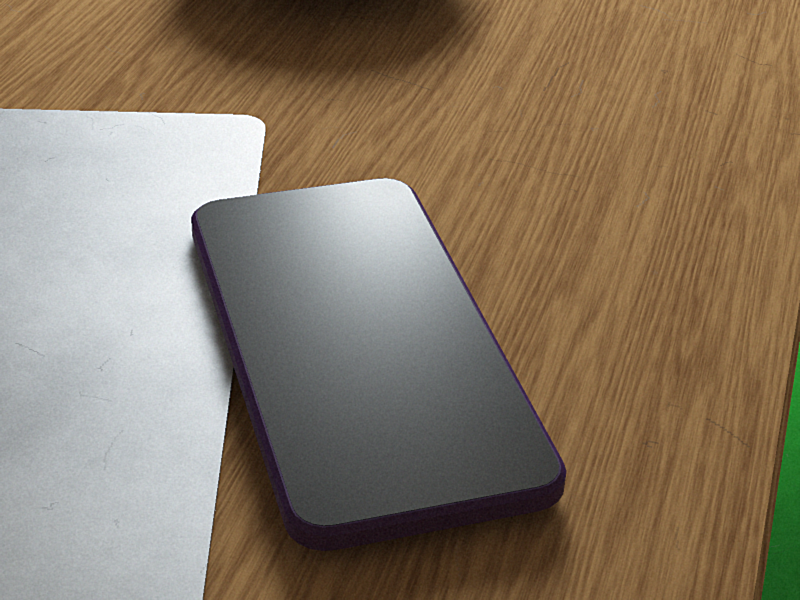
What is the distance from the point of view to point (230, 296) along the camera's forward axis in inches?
16.95

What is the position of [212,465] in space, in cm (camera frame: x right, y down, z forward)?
(-4.8, 4.3, 38.6)

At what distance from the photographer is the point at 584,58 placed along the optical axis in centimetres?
57.9

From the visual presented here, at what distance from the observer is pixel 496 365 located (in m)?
0.409

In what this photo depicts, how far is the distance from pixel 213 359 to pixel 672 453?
12.9cm

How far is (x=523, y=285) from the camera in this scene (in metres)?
0.458

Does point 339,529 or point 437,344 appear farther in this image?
point 437,344

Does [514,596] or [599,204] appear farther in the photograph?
[599,204]

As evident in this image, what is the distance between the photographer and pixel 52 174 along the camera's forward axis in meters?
0.495

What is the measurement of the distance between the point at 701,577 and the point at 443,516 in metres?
0.065

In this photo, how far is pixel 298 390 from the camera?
39.8 centimetres

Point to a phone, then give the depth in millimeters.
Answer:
(369,367), 407 millimeters

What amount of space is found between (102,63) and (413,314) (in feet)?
0.662

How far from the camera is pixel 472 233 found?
480mm

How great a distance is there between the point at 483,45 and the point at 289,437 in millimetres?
250

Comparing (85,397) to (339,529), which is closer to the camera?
(339,529)

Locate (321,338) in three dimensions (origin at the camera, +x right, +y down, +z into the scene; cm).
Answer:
(-2.2, 1.1, 41.6)

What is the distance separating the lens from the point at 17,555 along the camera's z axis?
35.9 cm
